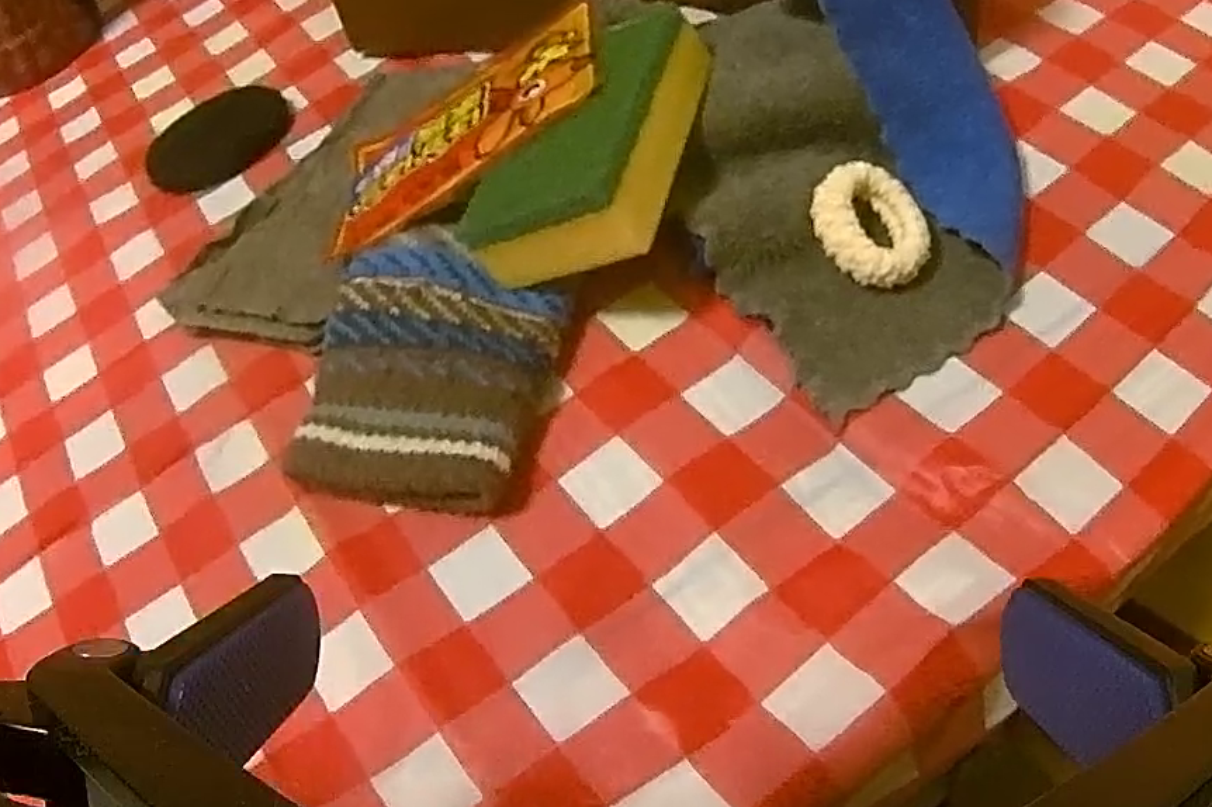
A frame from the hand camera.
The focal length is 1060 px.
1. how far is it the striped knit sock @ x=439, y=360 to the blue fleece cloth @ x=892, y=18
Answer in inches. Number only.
8.7
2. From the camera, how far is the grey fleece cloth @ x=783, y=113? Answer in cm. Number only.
40.4
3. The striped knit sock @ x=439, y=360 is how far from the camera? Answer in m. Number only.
0.371
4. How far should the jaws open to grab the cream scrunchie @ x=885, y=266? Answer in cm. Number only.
5.0
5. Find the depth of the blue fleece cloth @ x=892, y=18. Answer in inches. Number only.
15.9
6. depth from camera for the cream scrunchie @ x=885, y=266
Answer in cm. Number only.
37.4
